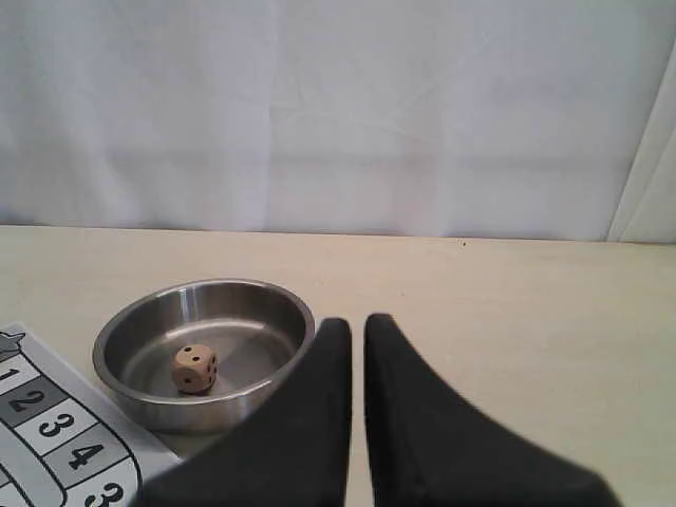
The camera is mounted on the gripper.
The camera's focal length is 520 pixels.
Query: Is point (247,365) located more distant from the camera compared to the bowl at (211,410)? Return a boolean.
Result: true
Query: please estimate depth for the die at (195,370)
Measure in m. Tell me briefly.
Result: The die at (195,370) is at a depth of 0.413 meters.
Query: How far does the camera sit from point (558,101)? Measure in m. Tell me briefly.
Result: Measured from the camera, point (558,101) is 0.638 meters away.
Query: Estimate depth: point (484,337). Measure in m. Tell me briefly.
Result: Point (484,337) appears at a camera distance of 0.509 meters.
